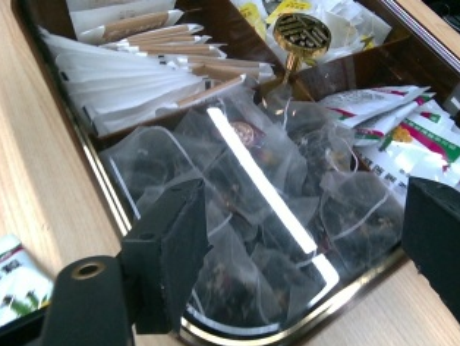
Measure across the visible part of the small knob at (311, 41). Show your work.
True span ≈ 2.7 cm
Opposite edges: (283, 48), (329, 38)
Apparent span = √((329 - 283)² + (48 - 38)²) = 47 px
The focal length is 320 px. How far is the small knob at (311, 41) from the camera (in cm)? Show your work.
Distance from the camera = focal length × true span / apparent span = 320 × 2.7 / 47 = 18.4 cm
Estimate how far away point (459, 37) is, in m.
0.377
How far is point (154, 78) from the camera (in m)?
0.176
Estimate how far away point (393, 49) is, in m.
0.253
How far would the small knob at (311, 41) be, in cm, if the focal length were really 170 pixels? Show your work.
Distance from the camera = focal length × true span / apparent span = 170 × 2.7 / 47 = 9.8 cm
